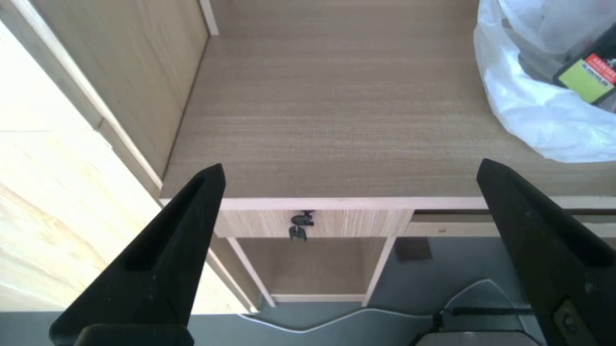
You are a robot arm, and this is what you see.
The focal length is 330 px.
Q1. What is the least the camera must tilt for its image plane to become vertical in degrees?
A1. ~55°

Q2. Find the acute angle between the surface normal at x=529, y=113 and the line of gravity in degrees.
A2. ~73°

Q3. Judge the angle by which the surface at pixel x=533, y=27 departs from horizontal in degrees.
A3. ~17°

